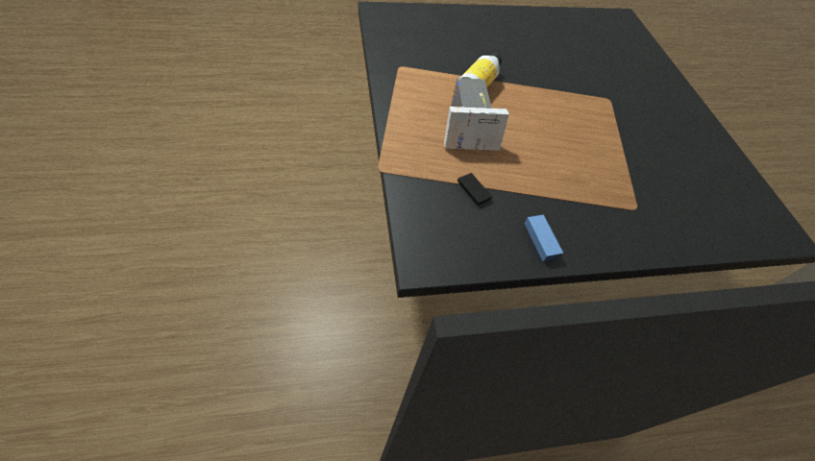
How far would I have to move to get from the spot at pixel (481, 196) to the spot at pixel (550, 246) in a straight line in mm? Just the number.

149

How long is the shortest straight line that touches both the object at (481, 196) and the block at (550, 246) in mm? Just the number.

74

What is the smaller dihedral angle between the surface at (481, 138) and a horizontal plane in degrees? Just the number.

76

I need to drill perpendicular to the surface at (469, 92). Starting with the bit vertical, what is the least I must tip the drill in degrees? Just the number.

0

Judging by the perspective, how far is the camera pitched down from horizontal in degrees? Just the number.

55

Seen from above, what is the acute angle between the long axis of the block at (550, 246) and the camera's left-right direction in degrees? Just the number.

76

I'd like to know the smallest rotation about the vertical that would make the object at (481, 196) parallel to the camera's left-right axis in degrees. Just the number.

59

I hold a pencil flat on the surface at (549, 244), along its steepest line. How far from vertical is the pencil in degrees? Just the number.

90

